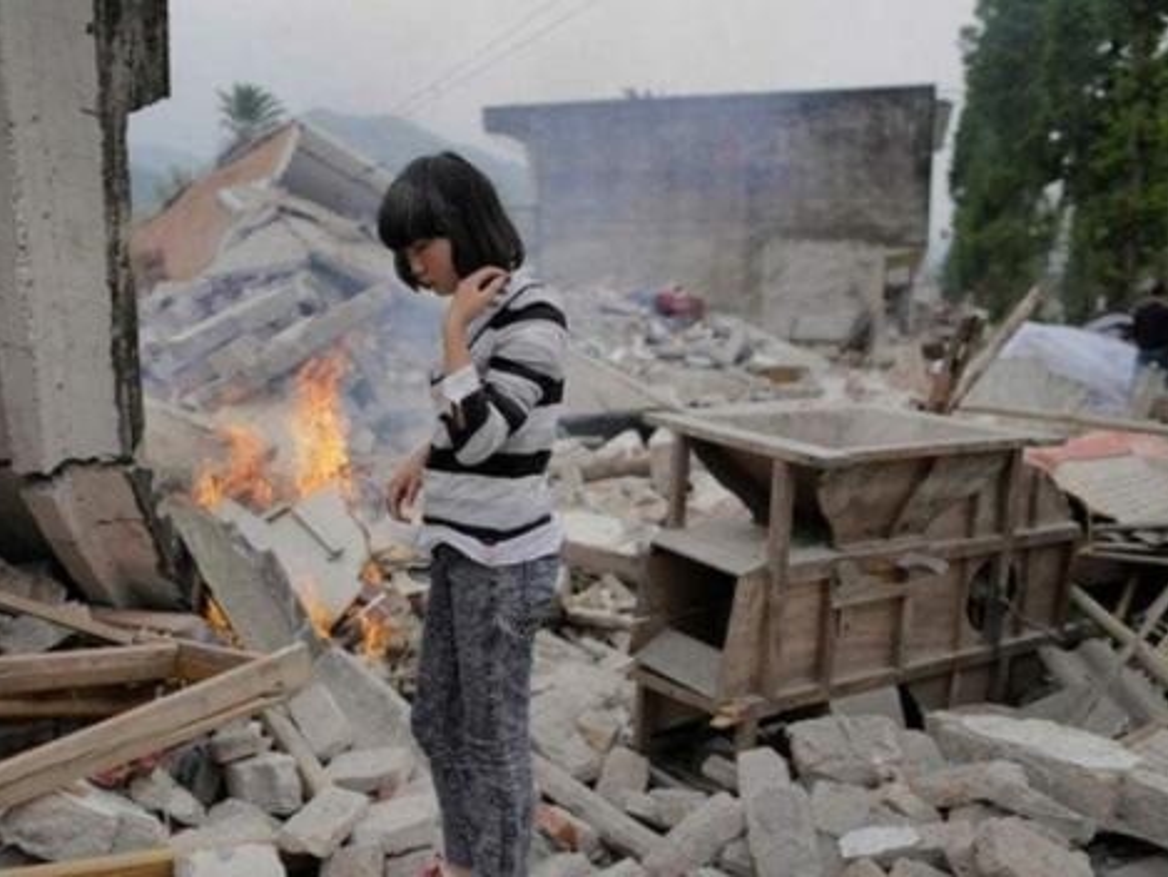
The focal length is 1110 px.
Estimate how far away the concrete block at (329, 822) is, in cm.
349.6
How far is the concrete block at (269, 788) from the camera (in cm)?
379.1
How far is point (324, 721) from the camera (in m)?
4.289
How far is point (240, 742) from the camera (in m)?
3.918
